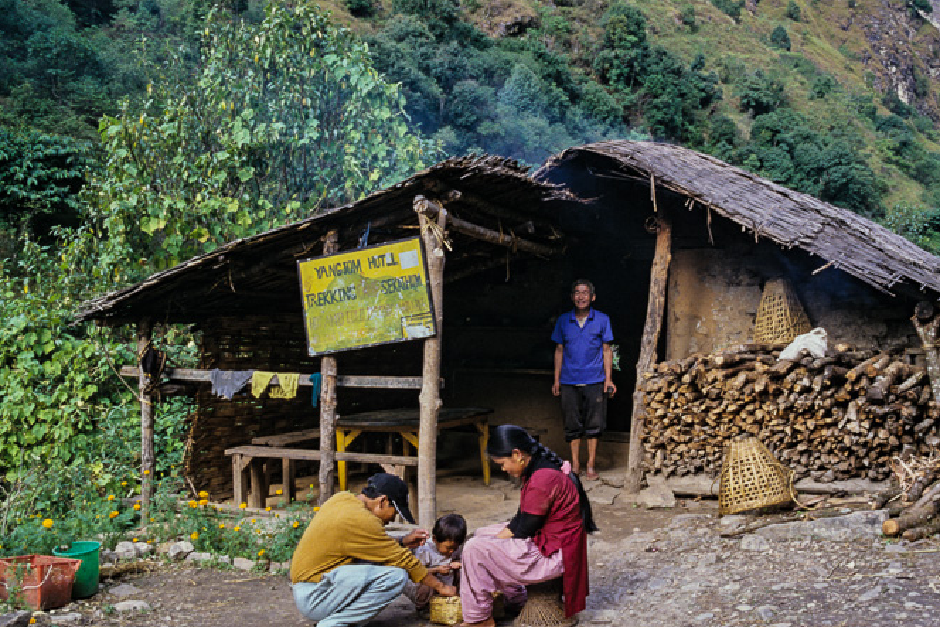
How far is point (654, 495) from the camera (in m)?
7.17
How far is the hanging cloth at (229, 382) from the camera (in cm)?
668.8
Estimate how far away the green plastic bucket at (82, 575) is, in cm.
492.6
